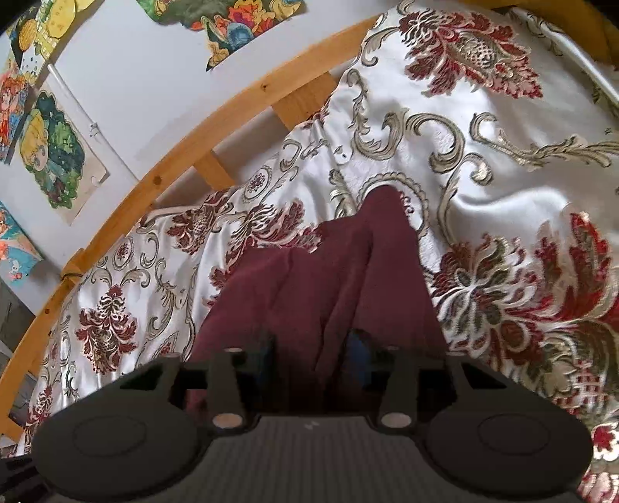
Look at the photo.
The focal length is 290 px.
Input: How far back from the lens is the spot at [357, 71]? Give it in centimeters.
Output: The depth is 31.0cm.
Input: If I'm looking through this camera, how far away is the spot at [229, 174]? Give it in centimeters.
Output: It's roughly 52.2cm from the lens.
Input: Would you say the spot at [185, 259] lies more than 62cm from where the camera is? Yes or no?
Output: No
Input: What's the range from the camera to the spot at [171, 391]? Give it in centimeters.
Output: About 6.6cm.
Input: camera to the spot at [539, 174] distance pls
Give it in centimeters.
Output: Depth: 13.1cm.
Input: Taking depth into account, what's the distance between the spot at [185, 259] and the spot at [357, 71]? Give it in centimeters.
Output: It's about 41.5cm.
